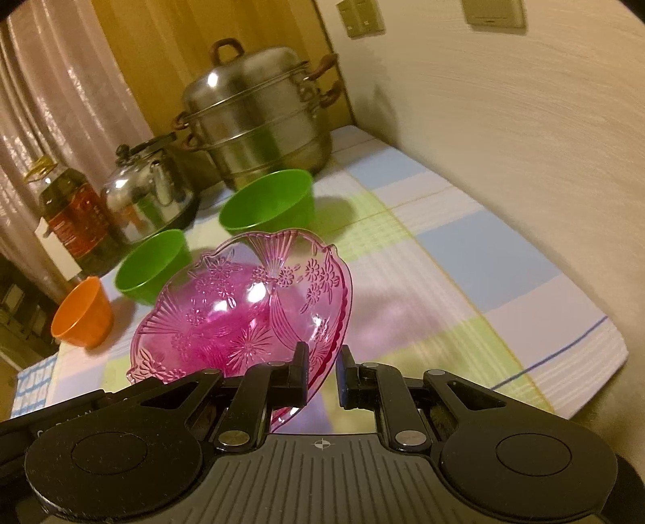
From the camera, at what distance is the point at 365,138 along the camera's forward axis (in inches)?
25.86

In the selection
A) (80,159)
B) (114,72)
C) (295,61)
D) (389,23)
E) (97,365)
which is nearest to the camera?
(389,23)

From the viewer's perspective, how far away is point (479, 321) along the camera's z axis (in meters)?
0.27

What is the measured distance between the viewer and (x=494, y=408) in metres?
0.06

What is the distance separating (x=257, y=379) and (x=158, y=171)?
1.856 ft

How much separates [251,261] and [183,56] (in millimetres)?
664

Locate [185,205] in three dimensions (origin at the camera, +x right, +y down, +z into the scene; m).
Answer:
(-0.316, -0.170, 0.637)

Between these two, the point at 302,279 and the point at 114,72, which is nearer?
the point at 302,279

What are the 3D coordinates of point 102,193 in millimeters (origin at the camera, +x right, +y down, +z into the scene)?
(-522, -204, 559)

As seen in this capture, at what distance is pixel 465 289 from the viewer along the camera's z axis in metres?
0.30

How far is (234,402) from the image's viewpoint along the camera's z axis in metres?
0.07

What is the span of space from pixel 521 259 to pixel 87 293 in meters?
0.74

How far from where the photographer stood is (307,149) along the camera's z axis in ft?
1.76

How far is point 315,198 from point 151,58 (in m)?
0.56

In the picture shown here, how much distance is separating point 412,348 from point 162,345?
219 mm

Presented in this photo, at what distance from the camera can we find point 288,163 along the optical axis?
0.54 m

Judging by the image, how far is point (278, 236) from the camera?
0.722 feet

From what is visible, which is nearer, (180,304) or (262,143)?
(180,304)

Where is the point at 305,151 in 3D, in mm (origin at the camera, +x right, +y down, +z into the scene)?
(-31, -240, 536)

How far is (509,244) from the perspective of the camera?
12.40 inches

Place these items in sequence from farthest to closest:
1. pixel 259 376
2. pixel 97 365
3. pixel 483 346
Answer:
pixel 97 365
pixel 483 346
pixel 259 376

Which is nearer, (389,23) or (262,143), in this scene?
(389,23)

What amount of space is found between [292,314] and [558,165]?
28.9cm
